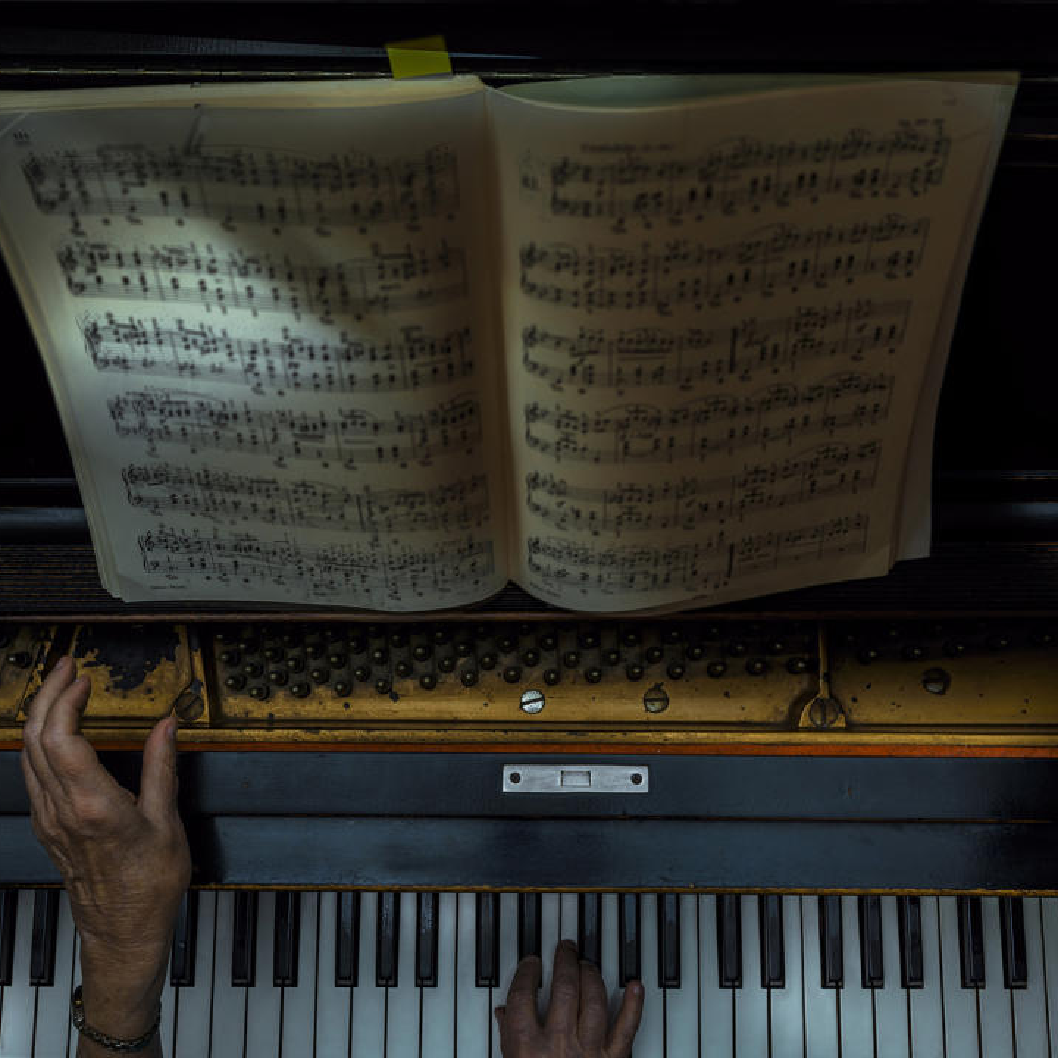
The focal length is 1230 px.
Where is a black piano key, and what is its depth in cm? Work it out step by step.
Pixel: (426, 939)
Opposite edges: (426, 894), (426, 986)
Apparent span = 986 - 894 = 92 px
Physical span ≈ 6.3 cm
Distance = focal length * physical span / apparent span = 1230 * 6.3 / 92 = 84.2 cm
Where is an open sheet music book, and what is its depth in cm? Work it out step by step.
Pixel: (492, 325)
Opposite edges: (30, 318), (948, 325)
Apparent span = sqrt((948 - 30)^2 + (325 - 318)^2) = 918 px
Physical span ≈ 44.9 cm
Distance = focal length * physical span / apparent span = 1230 * 44.9 / 918 = 60.2 cm
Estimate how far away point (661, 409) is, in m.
0.63
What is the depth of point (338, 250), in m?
0.57
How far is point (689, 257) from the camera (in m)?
0.57
